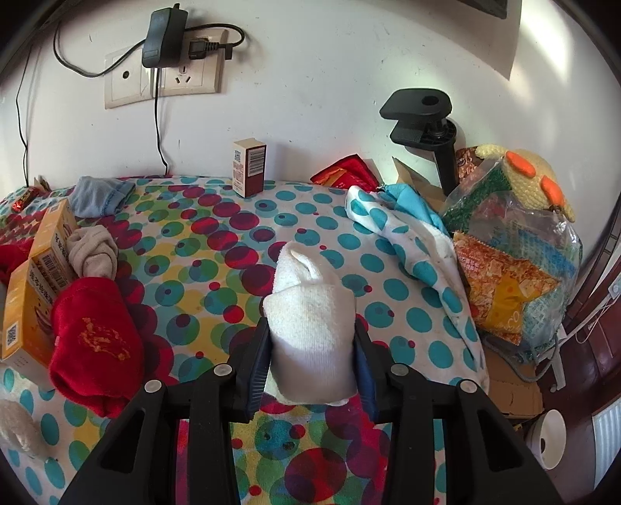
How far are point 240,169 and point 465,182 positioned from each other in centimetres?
27.3

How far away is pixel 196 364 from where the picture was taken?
0.125m

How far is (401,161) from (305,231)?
0.627 feet

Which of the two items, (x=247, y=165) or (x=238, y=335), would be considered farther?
(x=247, y=165)

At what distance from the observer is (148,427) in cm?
4.5

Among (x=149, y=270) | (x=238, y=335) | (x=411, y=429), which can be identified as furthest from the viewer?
(x=149, y=270)

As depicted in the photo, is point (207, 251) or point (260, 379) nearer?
point (260, 379)

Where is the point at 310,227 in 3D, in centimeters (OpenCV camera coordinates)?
(0.0, -3.6, 24.0)

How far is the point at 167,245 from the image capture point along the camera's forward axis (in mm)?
189

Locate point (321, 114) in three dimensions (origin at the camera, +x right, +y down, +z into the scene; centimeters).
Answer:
(1.4, -18.2, 25.1)

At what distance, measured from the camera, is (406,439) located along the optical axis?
4.6cm

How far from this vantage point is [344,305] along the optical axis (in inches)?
3.98

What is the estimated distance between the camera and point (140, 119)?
0.687ft

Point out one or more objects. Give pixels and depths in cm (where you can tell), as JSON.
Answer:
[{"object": "dotted tablecloth", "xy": [218, 249], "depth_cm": 19.7}, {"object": "beige sock", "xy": [93, 253]}, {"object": "black clamp", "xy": [424, 116], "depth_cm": 18.2}, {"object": "red sock", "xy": [95, 345]}, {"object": "small box", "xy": [248, 168], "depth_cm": 23.7}, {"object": "blue sock", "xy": [103, 195]}]

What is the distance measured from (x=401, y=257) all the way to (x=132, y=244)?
256 mm

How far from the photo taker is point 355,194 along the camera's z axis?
24.9cm

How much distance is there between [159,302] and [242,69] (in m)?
0.258

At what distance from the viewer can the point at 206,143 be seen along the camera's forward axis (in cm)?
25.8
